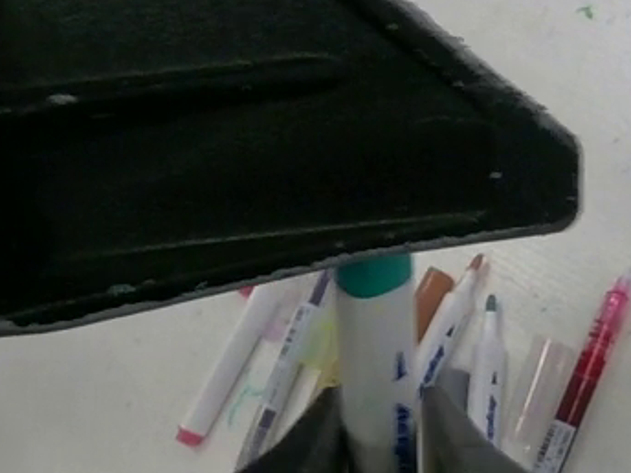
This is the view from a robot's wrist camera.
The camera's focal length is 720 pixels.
- Which is further into the scene, pixel (x=263, y=336) or pixel (x=44, y=50)?
= pixel (x=263, y=336)
- Which is further into the scene, pixel (x=534, y=253) or pixel (x=244, y=147)?
= pixel (x=534, y=253)
- Which is further into the scene, pixel (x=244, y=103) or pixel (x=448, y=2)?
= pixel (x=448, y=2)
- Judge whether pixel (x=431, y=140) lies more than 200 mm away from the camera. Return a boolean.
= false
- Now find how far pixel (x=448, y=2) is from pixel (x=44, y=50). I need it in millimeters. Digits only.
= 290
- What is the Euclidean distance between pixel (x=263, y=336) and pixel (x=534, y=253)? I need it in millimeters. Digits only.
= 126
- Please estimate how far pixel (x=431, y=140) lies from pixel (x=244, y=103). I need it in millimeters. Digits only.
= 23
